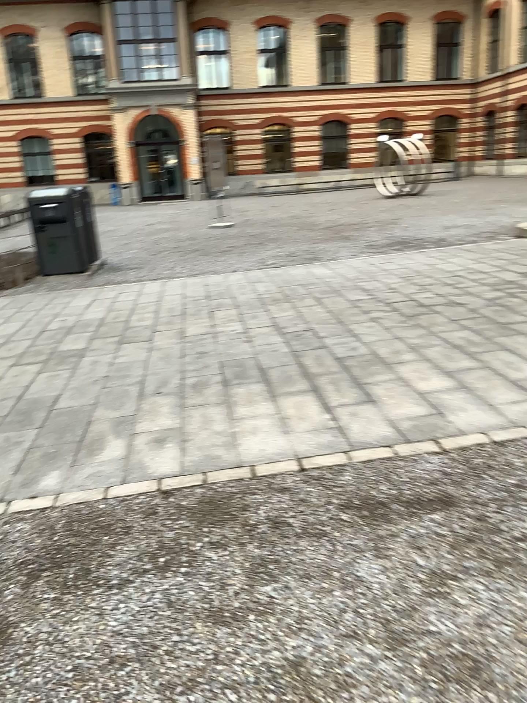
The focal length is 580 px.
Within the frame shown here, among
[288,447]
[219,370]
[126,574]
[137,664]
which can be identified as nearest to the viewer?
[137,664]

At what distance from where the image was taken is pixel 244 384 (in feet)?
13.4

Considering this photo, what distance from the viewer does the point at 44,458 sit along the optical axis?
327 centimetres

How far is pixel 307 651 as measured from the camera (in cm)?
181

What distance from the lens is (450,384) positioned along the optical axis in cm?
376

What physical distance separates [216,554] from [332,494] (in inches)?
25.2

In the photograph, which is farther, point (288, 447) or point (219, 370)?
point (219, 370)

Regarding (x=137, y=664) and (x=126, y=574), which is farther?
(x=126, y=574)

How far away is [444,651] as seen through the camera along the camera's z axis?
1.77 meters

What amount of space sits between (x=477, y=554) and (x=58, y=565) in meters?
1.65

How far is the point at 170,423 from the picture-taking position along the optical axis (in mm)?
3588

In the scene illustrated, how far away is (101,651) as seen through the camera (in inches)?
74.9

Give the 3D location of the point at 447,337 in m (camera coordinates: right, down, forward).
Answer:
(1.48, -0.05, 4.65)

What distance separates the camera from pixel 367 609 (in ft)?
6.42

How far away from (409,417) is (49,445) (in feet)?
6.92

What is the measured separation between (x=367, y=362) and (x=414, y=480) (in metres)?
1.64

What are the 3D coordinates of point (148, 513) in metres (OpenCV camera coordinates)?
(-0.52, 0.77, 2.66)

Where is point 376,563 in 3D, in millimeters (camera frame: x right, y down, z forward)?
(428, 824, 2191)

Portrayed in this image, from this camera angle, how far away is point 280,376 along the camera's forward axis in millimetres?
4180

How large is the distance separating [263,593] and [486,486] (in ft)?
3.83

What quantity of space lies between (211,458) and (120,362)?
1.97 m

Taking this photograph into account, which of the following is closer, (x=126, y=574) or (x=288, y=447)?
(x=126, y=574)

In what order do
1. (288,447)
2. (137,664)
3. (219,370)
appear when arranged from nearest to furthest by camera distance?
(137,664), (288,447), (219,370)
